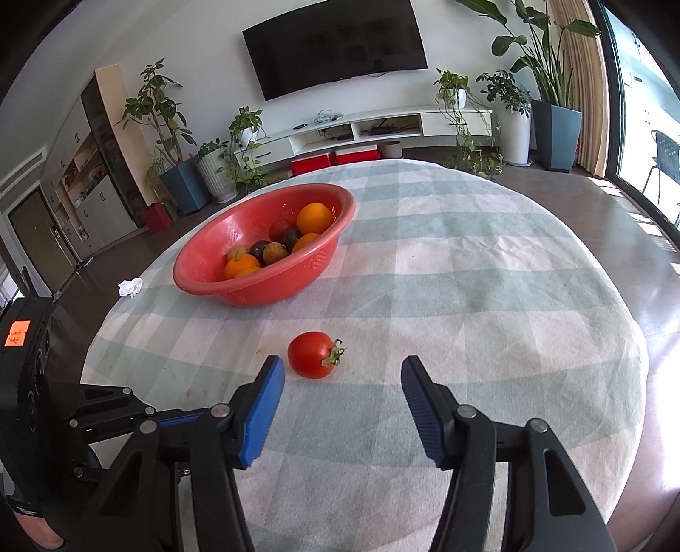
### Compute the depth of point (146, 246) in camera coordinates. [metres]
2.10

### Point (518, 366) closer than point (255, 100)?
Yes

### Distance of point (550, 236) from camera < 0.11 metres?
No

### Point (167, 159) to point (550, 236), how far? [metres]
2.95

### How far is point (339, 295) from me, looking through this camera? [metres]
0.22

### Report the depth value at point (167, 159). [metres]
1.95

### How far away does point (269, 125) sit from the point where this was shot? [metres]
1.88

